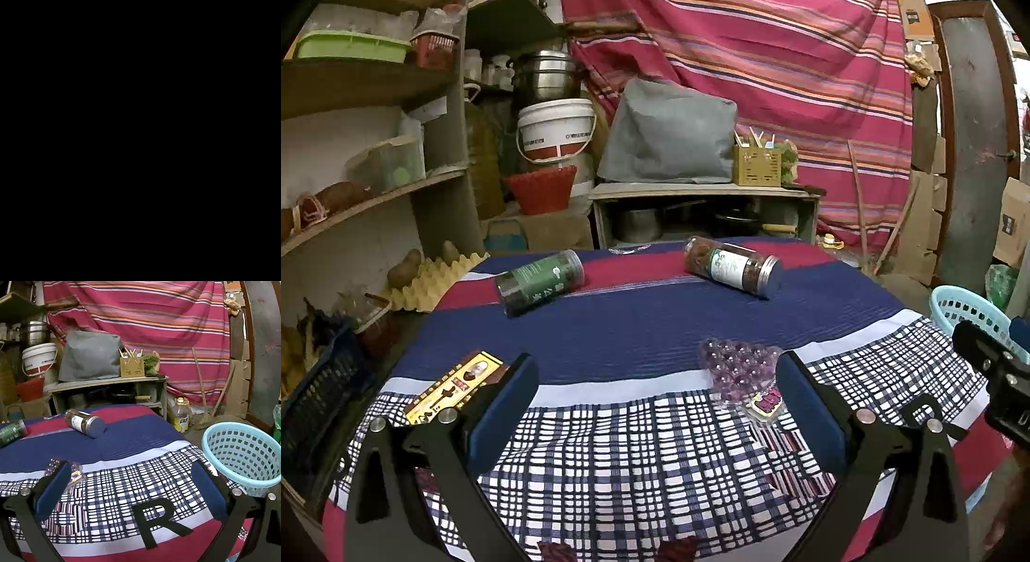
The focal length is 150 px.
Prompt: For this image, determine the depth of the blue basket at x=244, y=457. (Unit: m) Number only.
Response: 0.385

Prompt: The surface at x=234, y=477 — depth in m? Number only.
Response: 0.210

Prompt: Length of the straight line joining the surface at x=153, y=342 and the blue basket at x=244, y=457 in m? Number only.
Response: 1.155

